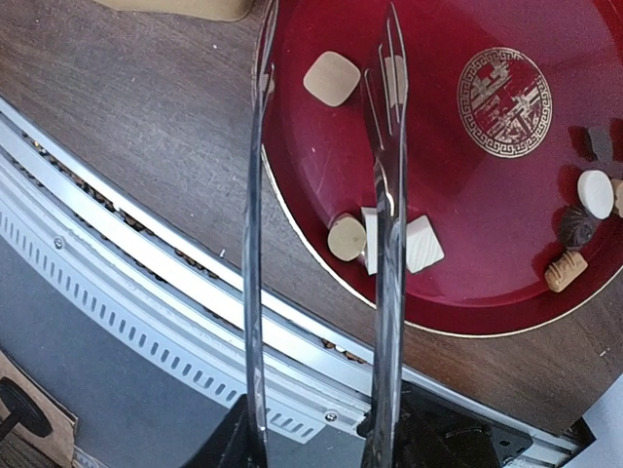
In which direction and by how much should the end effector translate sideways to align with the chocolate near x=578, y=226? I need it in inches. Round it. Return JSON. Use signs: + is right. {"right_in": 7}
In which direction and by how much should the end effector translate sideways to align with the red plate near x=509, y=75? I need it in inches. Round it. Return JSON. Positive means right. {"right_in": 5}
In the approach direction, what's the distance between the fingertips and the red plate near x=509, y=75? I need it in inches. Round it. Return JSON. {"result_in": 5}
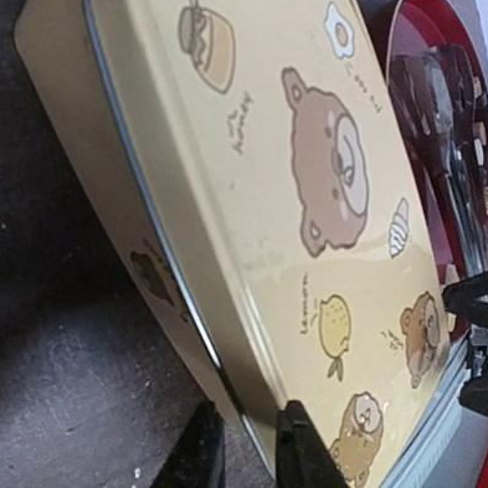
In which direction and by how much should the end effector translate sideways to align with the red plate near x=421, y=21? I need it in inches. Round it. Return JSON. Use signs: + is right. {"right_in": 6}
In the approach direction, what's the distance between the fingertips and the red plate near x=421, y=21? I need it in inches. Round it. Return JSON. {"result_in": 12}
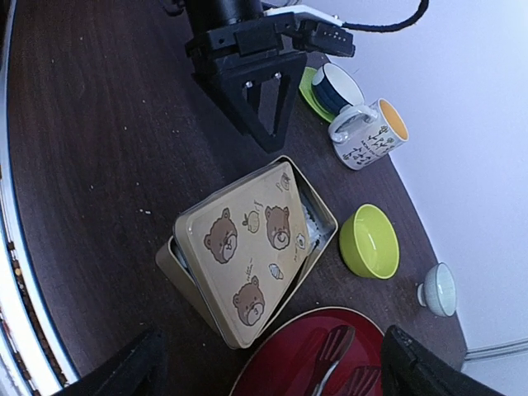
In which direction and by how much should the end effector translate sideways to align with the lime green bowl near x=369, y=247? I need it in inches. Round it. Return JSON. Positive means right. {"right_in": 6}
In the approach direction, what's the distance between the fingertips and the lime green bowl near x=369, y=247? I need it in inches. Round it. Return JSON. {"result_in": 11}
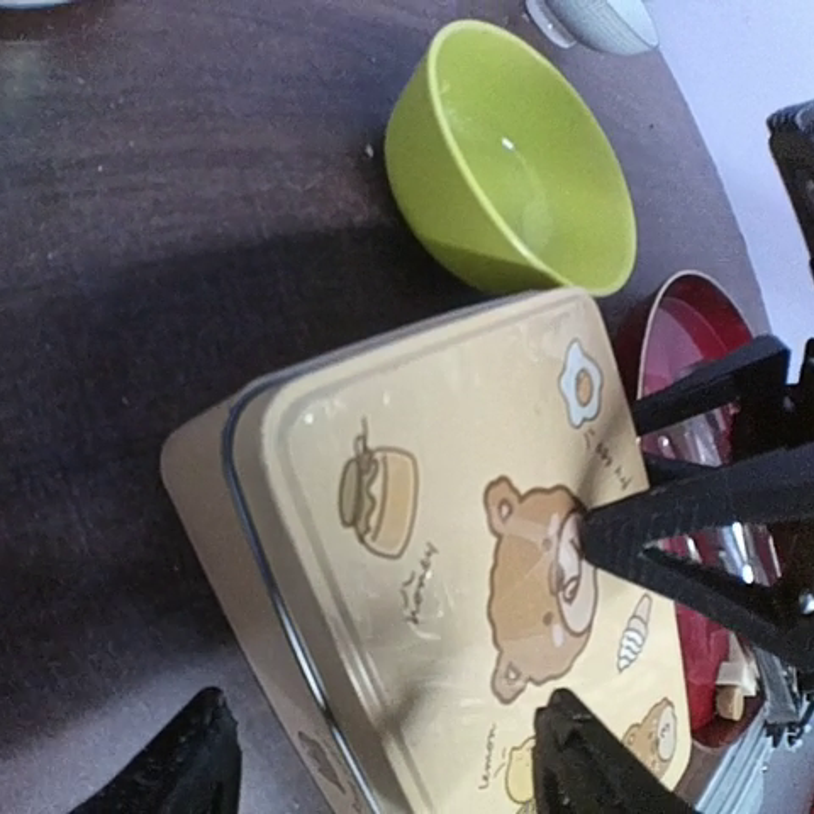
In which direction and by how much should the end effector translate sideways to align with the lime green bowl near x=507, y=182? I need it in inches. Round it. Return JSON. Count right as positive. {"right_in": 2}
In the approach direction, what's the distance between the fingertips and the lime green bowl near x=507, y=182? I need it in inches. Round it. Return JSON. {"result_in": 7}
